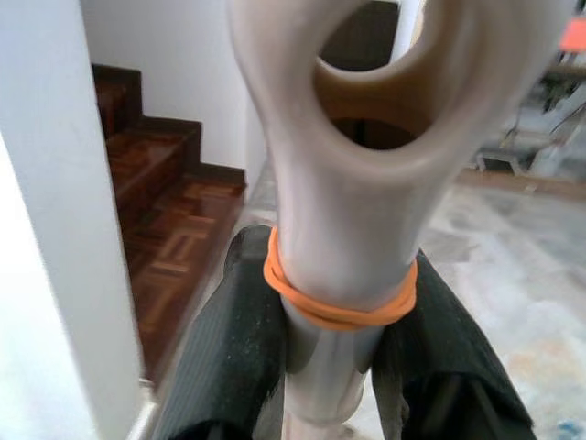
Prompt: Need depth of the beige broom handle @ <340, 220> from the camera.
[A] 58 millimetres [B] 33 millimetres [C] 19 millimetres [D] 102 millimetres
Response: A

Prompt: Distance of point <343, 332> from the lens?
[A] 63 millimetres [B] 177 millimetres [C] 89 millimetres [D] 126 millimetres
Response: A

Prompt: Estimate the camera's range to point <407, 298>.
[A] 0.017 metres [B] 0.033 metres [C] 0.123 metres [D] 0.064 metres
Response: D

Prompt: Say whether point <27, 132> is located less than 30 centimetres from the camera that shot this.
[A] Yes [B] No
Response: B

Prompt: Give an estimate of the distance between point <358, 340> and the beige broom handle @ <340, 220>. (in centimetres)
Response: 2.3 centimetres

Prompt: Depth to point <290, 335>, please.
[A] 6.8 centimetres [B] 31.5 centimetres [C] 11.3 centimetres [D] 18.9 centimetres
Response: A

